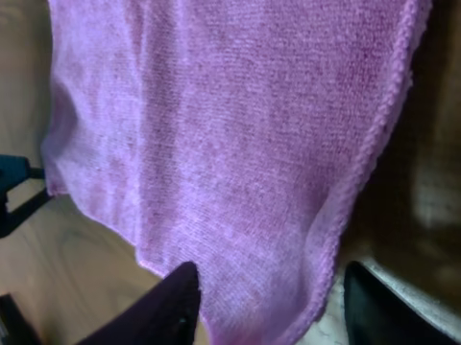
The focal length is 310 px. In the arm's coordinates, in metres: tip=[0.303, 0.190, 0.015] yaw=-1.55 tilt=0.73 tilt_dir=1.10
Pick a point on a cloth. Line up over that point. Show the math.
Cloth: at (227, 101)
Spot straight below the gripper: (296, 268)
Error right in the image ≈ -0.044 m
Error up in the image ≈ 0.060 m
Image right, in the arm's axes = (cos(yaw), sin(yaw)) = (cos(-1.55), sin(-1.55)) = (0.021, -1.000)
Image up, in the arm's axes = (-sin(yaw), cos(yaw)) = (1.000, 0.021)
Move = error right · image right + error up · image up = -0.044 · (0.021, -1.000) + 0.060 · (1.000, 0.021) = (0.059, 0.045) m
New position = tip + move = (0.303, 0.190) + (0.059, 0.045) = (0.362, 0.235) m
Length of the move = √(0.059² + 0.045²) = 0.074 m
Already lined up (within 0.02 m)? 0.074 ≥ 0.02, so no
